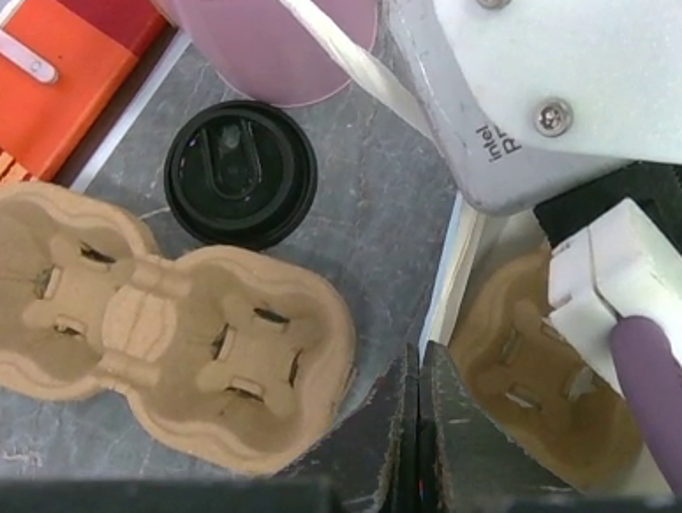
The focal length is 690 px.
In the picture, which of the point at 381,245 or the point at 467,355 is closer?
the point at 467,355

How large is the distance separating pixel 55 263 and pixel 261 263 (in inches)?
5.26

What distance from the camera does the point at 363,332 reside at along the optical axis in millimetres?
398

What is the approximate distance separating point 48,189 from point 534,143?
12.88 inches

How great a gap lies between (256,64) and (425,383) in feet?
0.91

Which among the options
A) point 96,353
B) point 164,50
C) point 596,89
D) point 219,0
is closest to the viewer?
point 596,89

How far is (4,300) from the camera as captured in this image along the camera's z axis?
397mm

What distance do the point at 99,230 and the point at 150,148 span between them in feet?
0.24

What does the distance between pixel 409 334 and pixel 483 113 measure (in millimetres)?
295

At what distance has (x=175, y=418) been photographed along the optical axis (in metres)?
0.36

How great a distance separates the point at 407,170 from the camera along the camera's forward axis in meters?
0.41

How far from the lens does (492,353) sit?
0.34m

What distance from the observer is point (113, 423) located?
41.4 centimetres

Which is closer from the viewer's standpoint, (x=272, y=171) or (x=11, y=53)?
(x=272, y=171)

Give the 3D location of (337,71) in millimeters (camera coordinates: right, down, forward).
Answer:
(-1, -105, 397)

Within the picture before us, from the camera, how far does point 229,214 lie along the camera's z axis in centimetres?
40.1

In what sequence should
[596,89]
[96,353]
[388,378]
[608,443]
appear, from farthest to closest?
1. [96,353]
2. [608,443]
3. [388,378]
4. [596,89]

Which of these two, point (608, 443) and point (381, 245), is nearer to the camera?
point (608, 443)

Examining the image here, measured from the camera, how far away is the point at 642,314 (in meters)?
0.10

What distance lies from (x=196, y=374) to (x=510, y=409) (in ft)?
0.56

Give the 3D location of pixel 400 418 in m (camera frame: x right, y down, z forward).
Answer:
(0.009, 0.024, 0.102)

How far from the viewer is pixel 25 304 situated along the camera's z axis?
0.41 meters

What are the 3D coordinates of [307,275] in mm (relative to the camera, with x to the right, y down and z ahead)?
(-16, 10, 352)
